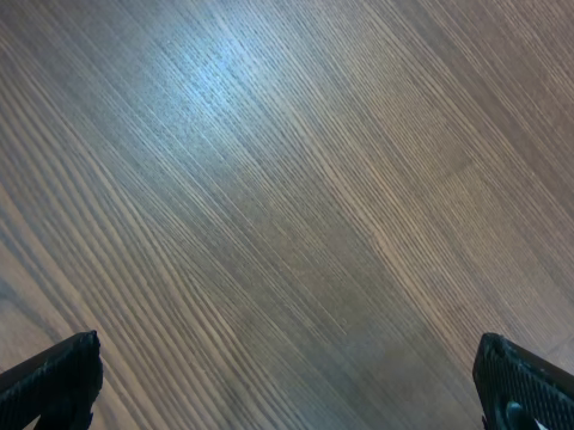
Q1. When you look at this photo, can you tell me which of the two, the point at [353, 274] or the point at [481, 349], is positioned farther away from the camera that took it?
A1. The point at [353, 274].

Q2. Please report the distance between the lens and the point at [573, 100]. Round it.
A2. 0.30 meters.

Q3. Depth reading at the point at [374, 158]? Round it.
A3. 0.29 meters.

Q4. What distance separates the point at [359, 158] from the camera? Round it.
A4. 0.29 meters.

